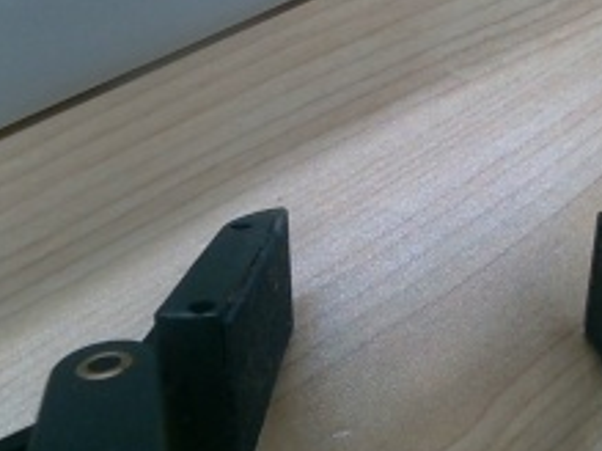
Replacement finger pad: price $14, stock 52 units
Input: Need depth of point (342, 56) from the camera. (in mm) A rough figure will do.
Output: 143 millimeters
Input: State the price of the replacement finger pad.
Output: $14
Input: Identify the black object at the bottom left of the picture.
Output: It is one of the gripper's fingers.
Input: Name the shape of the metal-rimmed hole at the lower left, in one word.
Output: Round
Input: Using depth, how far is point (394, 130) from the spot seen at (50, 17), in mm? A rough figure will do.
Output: 71 millimeters
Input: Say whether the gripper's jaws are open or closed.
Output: The gripper's jaws are open.
